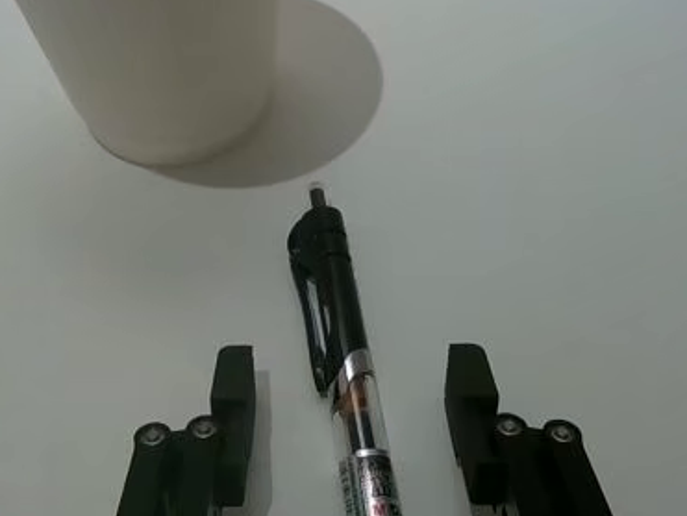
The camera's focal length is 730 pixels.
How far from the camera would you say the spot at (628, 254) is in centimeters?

21.0 cm.

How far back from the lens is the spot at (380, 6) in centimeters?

26.4 cm.

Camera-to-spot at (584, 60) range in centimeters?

25.1 cm.

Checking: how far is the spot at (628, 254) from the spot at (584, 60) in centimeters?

7.9 cm.

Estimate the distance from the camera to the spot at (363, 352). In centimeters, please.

18.0 cm.

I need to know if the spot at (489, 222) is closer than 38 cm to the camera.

Yes.

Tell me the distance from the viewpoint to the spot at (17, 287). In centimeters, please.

19.7 cm.

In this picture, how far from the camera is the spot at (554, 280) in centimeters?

20.5 cm.

